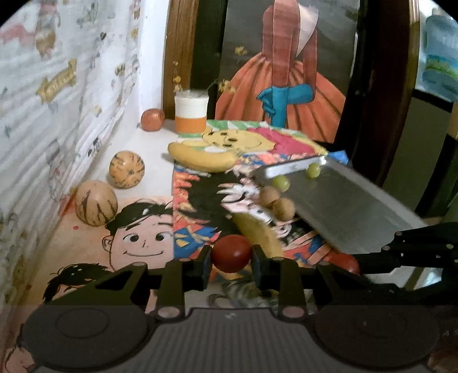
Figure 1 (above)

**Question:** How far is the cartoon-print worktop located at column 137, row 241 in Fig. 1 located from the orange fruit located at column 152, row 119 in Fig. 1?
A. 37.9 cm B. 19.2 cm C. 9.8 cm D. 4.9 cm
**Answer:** A.

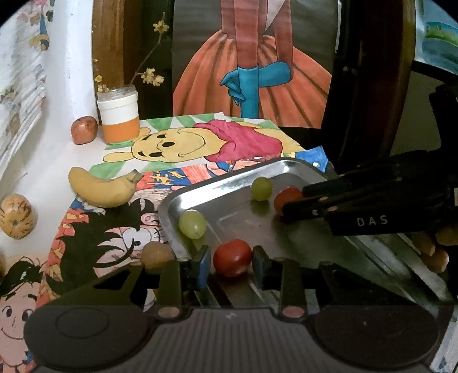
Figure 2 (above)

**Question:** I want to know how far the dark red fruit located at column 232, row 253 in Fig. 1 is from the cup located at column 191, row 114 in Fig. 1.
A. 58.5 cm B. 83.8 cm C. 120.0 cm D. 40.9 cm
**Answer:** D.

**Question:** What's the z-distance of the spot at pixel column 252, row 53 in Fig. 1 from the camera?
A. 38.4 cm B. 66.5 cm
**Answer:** B.

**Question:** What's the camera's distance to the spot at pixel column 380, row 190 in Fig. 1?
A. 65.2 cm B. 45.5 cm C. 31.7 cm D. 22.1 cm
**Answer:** C.

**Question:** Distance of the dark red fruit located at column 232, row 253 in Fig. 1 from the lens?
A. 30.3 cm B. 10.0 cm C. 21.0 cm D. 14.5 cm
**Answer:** D.

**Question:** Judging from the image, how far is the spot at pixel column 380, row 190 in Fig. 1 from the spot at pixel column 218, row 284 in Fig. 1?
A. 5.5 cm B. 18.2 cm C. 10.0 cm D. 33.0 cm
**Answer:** D.

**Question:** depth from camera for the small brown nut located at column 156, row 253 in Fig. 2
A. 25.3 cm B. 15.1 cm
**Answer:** B.

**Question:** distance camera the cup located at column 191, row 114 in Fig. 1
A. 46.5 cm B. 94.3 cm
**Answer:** A.

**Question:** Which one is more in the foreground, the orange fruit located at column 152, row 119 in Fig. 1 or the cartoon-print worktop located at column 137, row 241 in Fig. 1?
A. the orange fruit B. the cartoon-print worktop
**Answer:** B.

